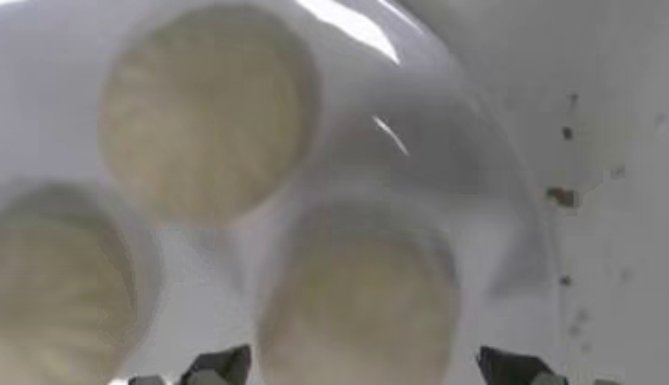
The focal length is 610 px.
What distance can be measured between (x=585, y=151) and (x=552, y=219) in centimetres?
3.5

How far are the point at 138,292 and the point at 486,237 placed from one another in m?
0.151

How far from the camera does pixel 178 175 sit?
255 mm

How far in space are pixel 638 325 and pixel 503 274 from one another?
0.071 metres

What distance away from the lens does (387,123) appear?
263mm

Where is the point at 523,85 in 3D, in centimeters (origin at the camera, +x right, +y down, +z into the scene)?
(8.6, -4.9, 27.8)

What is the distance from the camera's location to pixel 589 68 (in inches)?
11.10

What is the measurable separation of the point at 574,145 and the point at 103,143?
0.207 meters

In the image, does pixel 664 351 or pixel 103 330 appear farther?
pixel 664 351

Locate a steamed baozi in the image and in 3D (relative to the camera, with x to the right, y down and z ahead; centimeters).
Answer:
[356,307], at (0.9, 4.9, 25.6)

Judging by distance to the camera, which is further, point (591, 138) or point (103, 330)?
point (591, 138)

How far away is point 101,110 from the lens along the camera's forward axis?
25.2 centimetres

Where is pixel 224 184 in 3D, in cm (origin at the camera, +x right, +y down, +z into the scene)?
(-4.6, -0.3, 25.7)

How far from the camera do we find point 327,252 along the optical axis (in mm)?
260

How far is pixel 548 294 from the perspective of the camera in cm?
26.5

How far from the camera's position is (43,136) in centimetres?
25.0

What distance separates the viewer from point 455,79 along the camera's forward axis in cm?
26.0
